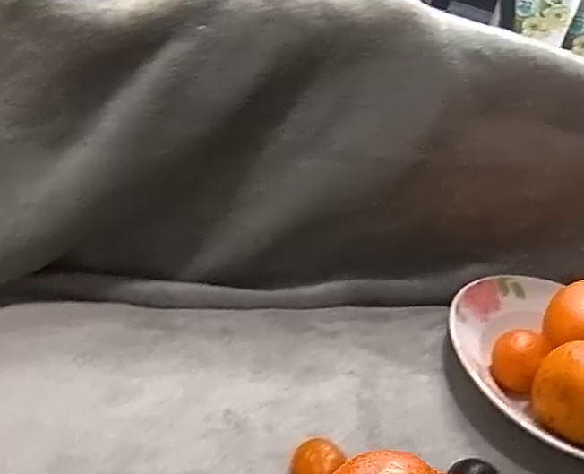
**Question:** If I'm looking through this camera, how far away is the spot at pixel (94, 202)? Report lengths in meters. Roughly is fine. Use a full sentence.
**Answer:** Looking through the camera, the spot at pixel (94, 202) is about 0.30 meters away.

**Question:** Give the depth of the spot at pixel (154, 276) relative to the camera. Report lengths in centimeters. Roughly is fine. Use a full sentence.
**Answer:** Along the camera's viewing axis, the spot at pixel (154, 276) is 35 centimeters out.

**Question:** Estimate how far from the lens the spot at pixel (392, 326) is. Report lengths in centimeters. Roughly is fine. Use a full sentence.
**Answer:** The camera is separated from the spot at pixel (392, 326) by 34 centimeters.

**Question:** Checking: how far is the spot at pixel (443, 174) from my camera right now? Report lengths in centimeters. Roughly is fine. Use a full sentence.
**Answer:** The distance between the lens and the spot at pixel (443, 174) is 33 centimeters.

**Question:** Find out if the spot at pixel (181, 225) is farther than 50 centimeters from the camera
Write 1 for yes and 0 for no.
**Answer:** 0

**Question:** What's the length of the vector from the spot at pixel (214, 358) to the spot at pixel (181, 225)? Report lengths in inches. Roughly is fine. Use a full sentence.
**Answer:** A string stretched from the spot at pixel (214, 358) to the spot at pixel (181, 225) would measure 3 inches.

